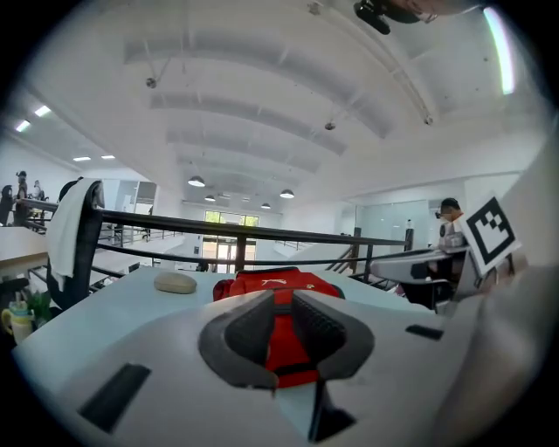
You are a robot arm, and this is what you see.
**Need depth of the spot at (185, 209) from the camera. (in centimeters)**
612.2 centimeters

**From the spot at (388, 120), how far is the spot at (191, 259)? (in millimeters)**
4162 millimeters

